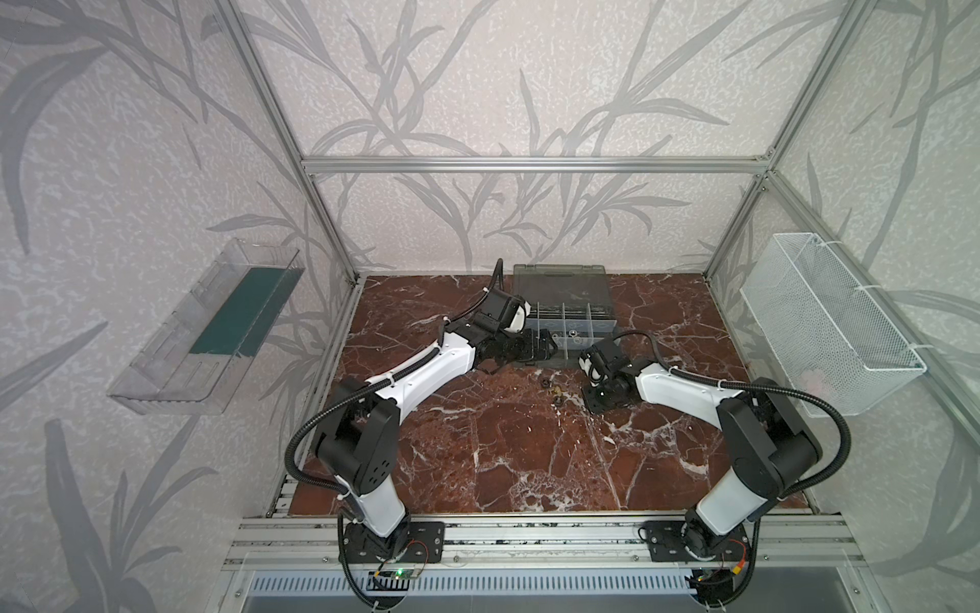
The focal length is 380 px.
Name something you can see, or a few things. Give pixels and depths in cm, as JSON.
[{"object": "aluminium back crossbar", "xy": [547, 165], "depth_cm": 99.0}, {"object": "white wire mesh basket", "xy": [851, 366], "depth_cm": 61.4}, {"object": "aluminium frame post", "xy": [733, 228], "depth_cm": 111.4}]
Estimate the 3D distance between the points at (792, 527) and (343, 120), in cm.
134.5
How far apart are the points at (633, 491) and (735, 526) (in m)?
0.227
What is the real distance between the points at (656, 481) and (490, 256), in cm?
79.3
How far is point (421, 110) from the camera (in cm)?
88.8
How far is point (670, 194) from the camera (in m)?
1.067
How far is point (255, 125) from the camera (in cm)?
82.7
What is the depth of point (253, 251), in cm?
79.4
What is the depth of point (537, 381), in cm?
99.1
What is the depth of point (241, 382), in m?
0.619
